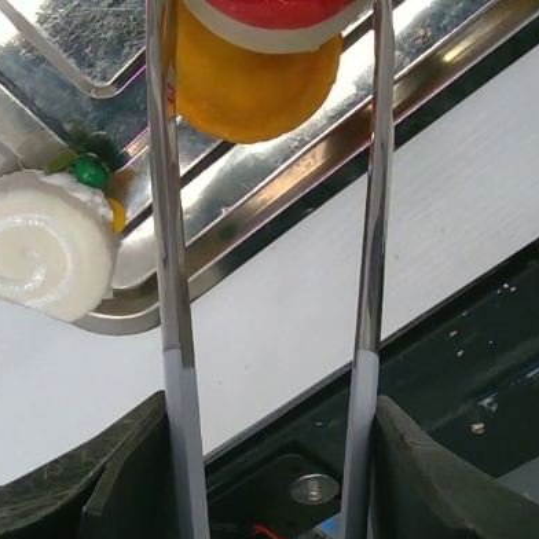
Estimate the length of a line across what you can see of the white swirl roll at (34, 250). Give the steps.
Real size ≈ 5.2 cm
Edge pixels: (16, 302), (61, 173)
Apparent size = √((61 - 16)² + (302 - 173)²) = 137 px
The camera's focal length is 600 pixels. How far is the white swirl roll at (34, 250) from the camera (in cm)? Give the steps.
Depth = focal length × real size / apparent size = 600 × 5.2 / 137 = 22.8 cm
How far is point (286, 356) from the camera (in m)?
0.318
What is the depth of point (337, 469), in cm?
37.5
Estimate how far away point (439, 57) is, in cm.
22.3
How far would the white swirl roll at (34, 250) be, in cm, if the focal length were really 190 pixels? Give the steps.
Depth = focal length × real size / apparent size = 190 × 5.2 / 137 = 7.2 cm
